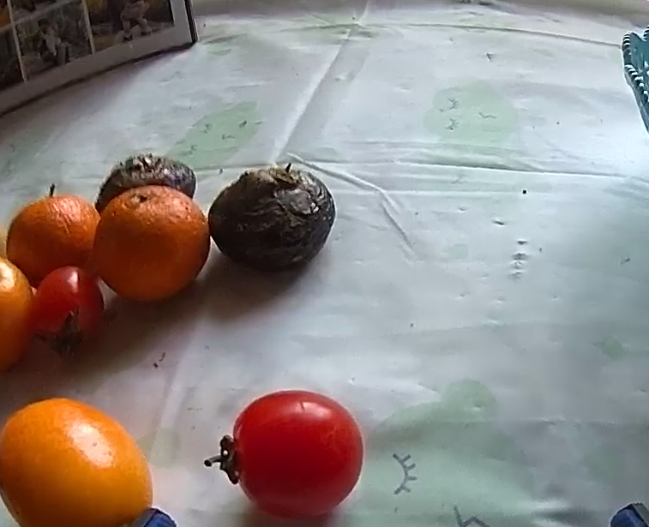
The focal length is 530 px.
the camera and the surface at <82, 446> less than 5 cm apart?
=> no
